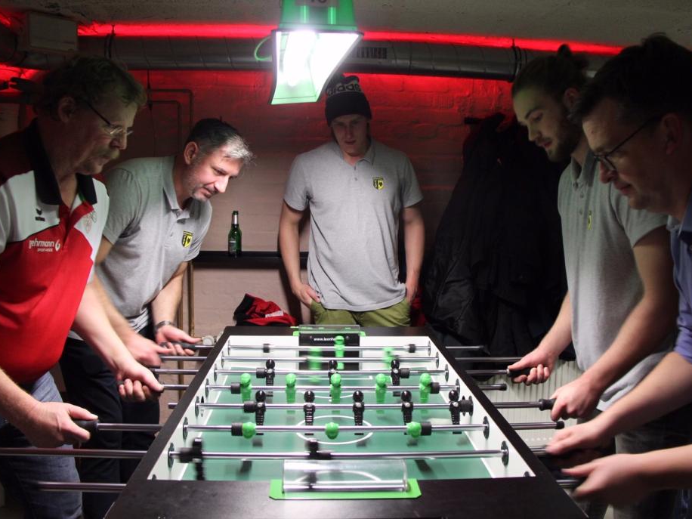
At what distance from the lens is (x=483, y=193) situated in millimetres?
3724

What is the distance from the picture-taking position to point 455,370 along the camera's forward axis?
2054 millimetres

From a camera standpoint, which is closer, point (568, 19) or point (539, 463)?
point (539, 463)

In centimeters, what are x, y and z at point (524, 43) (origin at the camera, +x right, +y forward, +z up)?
(108, 388, 130)

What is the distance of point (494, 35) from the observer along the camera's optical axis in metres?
3.75

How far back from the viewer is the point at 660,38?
1.58 m

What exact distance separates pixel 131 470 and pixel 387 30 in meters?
2.75

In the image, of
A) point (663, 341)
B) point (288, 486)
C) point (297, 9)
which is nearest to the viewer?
point (288, 486)

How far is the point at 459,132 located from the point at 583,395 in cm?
246

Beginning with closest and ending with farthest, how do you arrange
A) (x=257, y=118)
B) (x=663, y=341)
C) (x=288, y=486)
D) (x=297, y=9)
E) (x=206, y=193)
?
(x=288, y=486) → (x=297, y=9) → (x=663, y=341) → (x=206, y=193) → (x=257, y=118)

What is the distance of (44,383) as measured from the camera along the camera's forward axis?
7.27 feet

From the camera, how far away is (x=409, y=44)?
3607 mm

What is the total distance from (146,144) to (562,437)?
3.14 meters

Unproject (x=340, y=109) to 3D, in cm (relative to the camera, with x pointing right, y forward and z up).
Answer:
(-3, 344, 80)

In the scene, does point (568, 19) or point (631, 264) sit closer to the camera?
point (631, 264)

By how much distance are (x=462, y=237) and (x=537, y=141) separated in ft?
4.54

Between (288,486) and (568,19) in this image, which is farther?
(568,19)

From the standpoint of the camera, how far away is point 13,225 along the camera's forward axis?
6.23 feet

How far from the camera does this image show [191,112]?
3.90 meters

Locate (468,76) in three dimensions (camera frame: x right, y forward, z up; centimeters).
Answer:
(71, 371, 105)

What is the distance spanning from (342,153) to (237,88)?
85 centimetres

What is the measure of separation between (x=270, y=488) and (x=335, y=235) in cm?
235

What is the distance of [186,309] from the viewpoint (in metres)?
4.04
